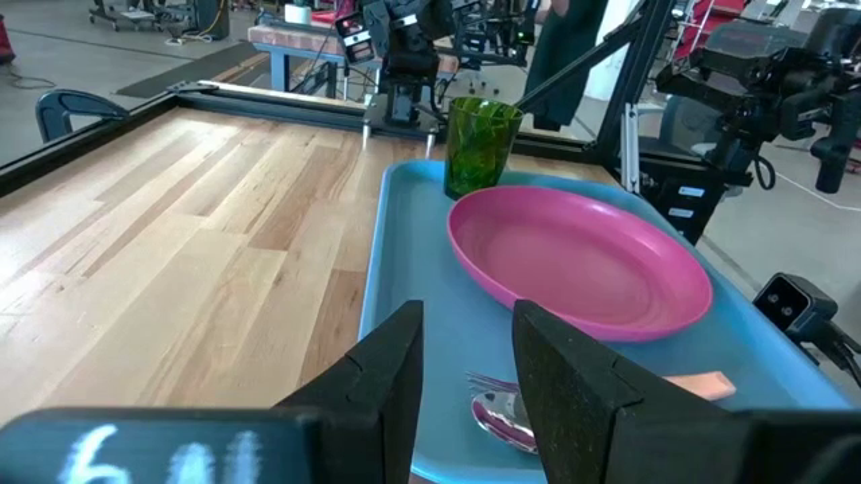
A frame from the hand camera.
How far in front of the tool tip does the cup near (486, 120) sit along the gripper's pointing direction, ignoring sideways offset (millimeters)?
414 mm.
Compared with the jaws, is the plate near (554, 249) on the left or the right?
Right.
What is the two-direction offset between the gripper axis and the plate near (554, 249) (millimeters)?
119 mm to the right, 108 mm down.
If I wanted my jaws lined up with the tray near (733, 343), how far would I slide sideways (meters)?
0.252 m to the right.
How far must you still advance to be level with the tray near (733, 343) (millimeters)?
230 mm.
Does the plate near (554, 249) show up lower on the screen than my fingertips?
No.
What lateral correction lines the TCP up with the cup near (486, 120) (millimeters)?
48 mm to the right.
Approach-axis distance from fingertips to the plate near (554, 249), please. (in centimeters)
34.3 cm.
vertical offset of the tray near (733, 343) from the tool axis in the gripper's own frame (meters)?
0.154 m down.
